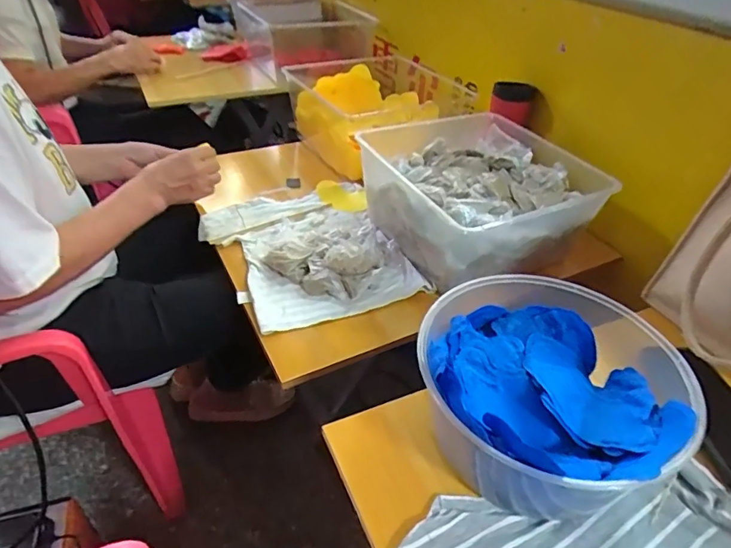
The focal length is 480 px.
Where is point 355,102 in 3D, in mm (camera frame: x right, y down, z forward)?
(-24, -410, 1142)

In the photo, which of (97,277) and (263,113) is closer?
(97,277)

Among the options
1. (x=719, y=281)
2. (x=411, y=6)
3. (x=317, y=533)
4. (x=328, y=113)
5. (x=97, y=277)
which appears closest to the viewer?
(x=719, y=281)

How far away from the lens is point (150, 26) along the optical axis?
2081mm

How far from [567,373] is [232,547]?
722mm

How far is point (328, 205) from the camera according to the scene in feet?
2.812

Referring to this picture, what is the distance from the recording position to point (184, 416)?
1070 mm

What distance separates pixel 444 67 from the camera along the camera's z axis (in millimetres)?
1196

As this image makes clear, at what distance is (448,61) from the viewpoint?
1.181m

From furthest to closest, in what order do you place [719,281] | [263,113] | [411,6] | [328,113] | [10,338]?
[263,113] → [411,6] → [328,113] → [10,338] → [719,281]

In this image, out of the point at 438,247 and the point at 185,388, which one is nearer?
the point at 438,247

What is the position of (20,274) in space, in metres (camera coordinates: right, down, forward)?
(-0.367, 0.000, 0.507)

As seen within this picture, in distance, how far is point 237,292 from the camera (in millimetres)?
657

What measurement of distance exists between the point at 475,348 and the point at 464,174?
380mm

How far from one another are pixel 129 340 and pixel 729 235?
775mm

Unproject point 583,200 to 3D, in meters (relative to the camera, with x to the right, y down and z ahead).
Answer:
(0.297, -0.101, 0.650)

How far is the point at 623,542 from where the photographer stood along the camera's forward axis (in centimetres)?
38.9

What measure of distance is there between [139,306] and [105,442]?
51.9 cm

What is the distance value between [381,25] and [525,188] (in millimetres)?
688

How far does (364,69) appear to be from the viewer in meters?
1.088

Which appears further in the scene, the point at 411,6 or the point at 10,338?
the point at 411,6

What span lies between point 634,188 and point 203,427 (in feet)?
3.613

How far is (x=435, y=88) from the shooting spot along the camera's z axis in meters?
1.151
